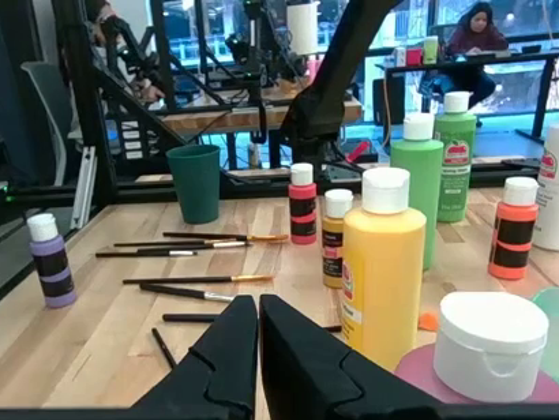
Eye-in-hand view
Q1. How far should the end effector advance along its axis to be level with the purple bottle near [48, 243]? No need to be exact.
A1. Approximately 33 centimetres.

Q2. From fingertips to the tall yellow bottle near [383, 227], what's the distance? No need to be exact.
A2. Approximately 17 centimetres.

Q3. does the gripper need to shift right to line up with the purple bottle near [48, 243]
A3. No.

